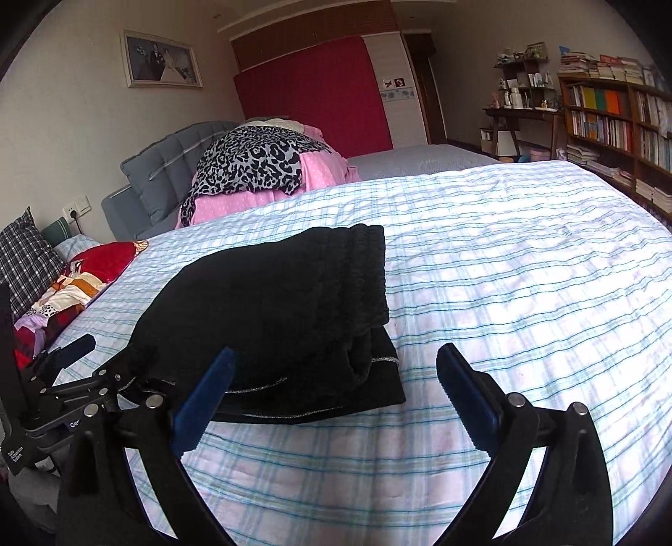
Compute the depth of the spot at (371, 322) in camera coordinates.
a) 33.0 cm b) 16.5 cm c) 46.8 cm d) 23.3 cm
b
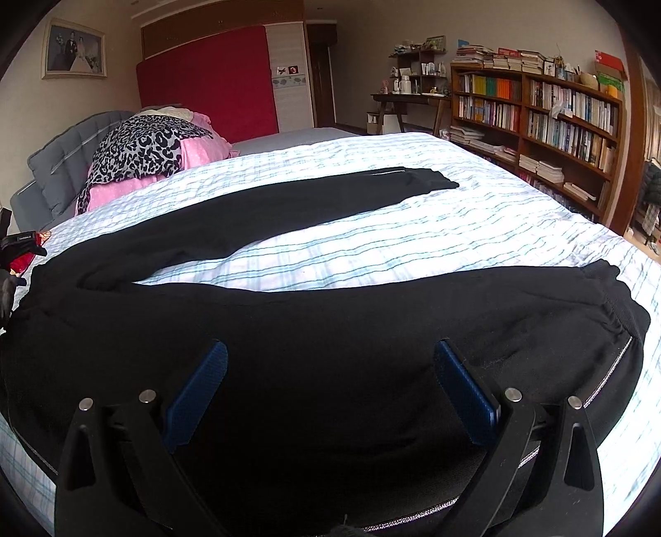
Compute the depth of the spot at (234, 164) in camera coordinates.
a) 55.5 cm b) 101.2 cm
a
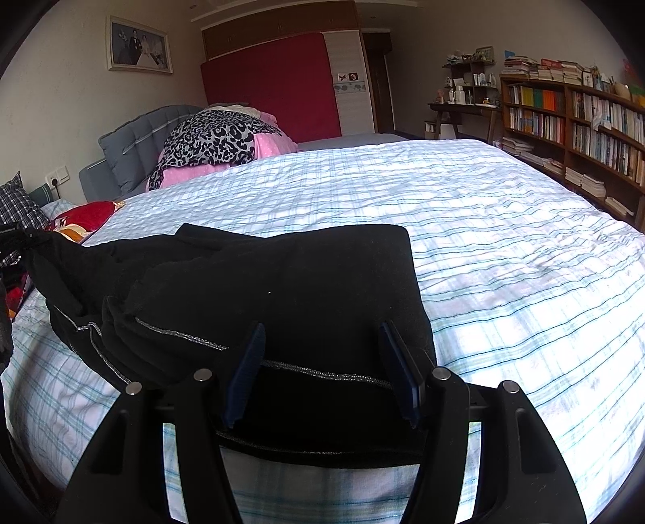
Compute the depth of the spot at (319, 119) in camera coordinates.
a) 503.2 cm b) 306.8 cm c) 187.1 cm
b
